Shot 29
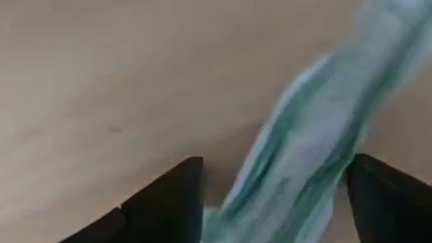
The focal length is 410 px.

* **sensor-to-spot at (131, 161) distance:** 12.0 cm
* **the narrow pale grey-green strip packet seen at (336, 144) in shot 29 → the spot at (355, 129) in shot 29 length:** 0.7 cm
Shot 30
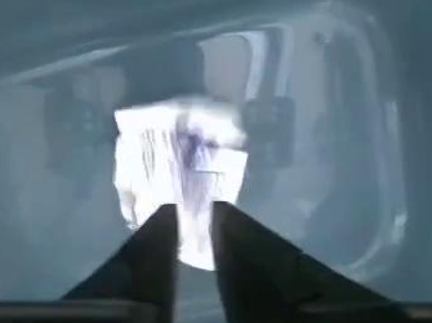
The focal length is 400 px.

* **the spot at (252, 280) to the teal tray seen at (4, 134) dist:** 11.0 cm
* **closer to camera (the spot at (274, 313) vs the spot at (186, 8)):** The spot at (274, 313)
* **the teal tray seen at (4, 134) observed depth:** 13.9 cm
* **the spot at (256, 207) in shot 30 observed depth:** 16.0 cm
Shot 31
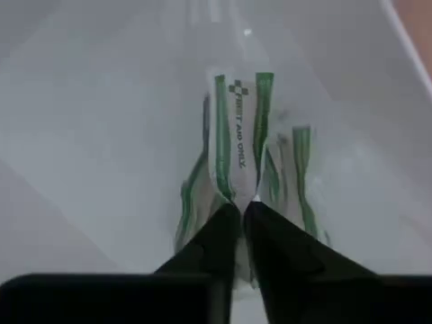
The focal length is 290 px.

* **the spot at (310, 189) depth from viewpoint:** 13.0 cm
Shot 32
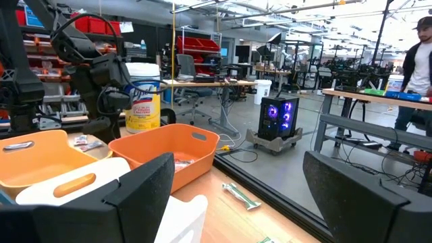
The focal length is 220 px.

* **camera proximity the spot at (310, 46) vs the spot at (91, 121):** The spot at (91, 121)
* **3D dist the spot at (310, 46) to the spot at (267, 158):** 369.8 cm
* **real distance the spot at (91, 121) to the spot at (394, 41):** 573.7 cm
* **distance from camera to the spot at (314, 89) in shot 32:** 489.5 cm
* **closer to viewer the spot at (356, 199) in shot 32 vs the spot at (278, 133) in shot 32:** The spot at (356, 199) in shot 32
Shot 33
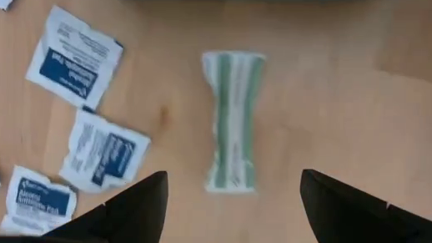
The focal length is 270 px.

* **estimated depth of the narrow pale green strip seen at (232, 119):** 16.2 cm
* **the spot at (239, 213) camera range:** 16.8 cm
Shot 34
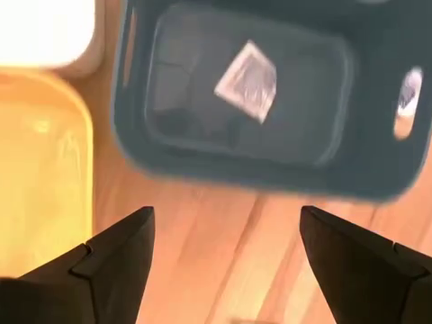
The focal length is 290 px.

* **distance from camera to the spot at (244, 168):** 23.7 cm
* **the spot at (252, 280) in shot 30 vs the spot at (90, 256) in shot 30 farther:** The spot at (90, 256) in shot 30
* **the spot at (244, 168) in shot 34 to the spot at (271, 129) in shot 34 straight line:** 4.3 cm
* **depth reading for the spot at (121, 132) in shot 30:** 14.2 cm
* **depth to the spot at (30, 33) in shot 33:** 16.1 cm
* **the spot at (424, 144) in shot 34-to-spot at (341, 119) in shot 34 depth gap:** 7.1 cm
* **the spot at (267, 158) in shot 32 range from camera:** 242.4 cm
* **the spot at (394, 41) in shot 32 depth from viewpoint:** 437.8 cm
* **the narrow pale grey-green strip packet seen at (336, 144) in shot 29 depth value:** 11.0 cm
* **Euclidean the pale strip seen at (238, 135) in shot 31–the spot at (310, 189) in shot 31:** 4.4 cm
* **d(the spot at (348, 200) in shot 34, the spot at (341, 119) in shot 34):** 9.9 cm
